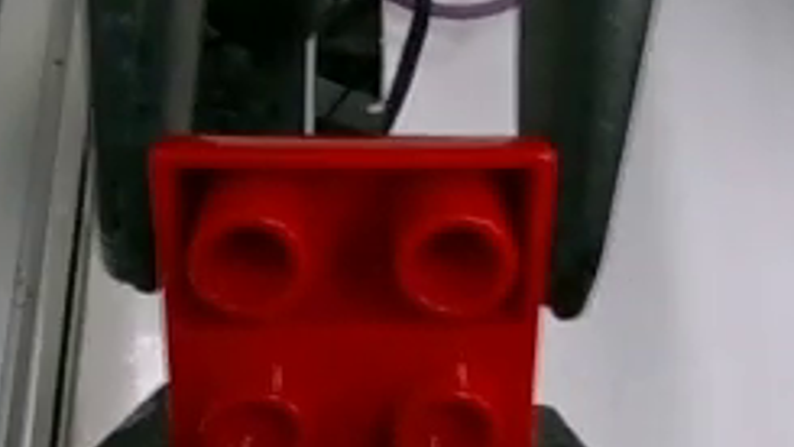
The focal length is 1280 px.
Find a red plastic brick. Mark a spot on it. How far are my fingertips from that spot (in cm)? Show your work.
Where the fingertips would meet: at (362, 426), depth ≈ 14.9 cm
Red plastic brick: at (354, 286), depth ≈ 10.7 cm
Forward = object depth - fingertip depth = 10.7 - 14.9 = -4.2 cm
Right of the fingertips ≈ 0.1 cm
Down from the fingertips ≈ -1.6 cm
Distance = √(forward² + right² + down²) = √((-4.2)² + 0.1² + (-1.6)²) = 4.5 cm
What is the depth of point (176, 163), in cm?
10.0
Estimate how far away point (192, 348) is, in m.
0.109
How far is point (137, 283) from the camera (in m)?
0.109
